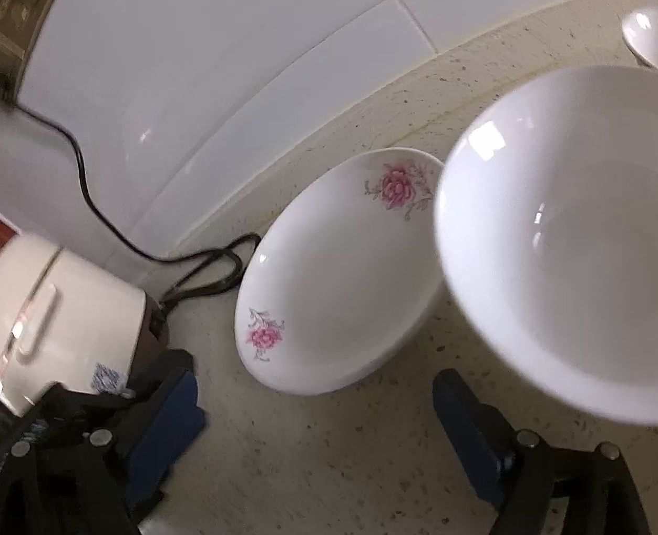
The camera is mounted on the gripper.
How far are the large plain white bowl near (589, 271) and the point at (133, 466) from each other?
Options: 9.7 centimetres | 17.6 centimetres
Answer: 17.6 centimetres
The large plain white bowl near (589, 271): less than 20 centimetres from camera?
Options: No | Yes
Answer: Yes
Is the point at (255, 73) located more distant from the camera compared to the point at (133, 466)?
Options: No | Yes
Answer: Yes
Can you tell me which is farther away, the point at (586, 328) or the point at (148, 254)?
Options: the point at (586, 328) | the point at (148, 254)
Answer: the point at (148, 254)
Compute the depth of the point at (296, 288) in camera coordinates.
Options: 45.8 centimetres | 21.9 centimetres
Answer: 21.9 centimetres
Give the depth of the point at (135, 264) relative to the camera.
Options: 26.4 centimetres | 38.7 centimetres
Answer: 38.7 centimetres
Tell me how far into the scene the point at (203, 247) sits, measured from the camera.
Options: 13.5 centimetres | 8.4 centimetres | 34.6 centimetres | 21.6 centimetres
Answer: 34.6 centimetres
